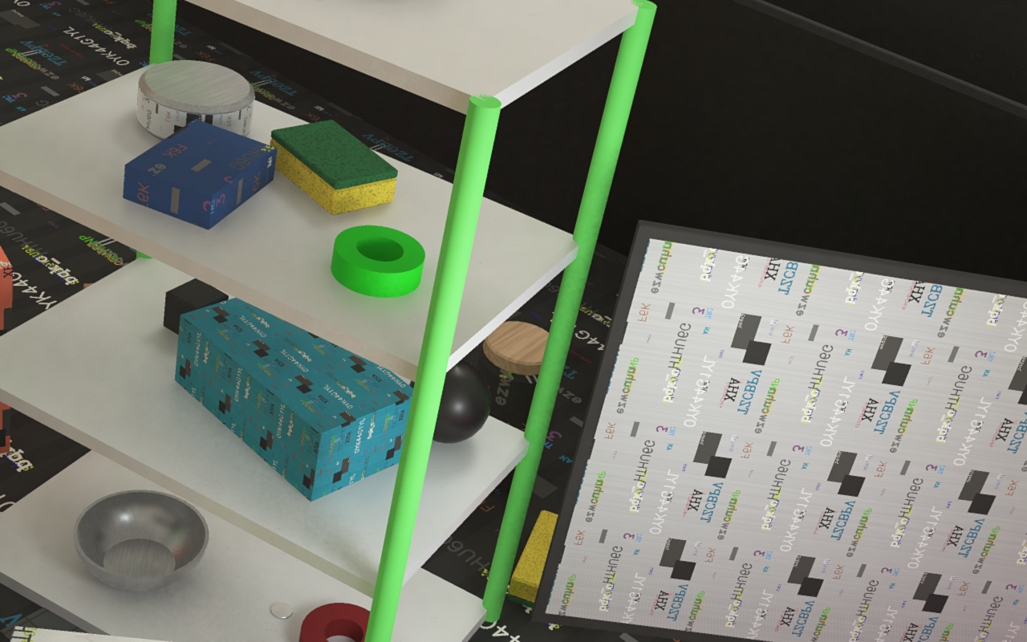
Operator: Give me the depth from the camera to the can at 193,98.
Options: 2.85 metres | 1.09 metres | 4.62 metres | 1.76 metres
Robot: 1.09 metres
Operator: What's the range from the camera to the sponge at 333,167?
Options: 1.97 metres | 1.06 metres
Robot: 1.06 metres
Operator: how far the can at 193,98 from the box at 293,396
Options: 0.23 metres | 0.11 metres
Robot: 0.23 metres
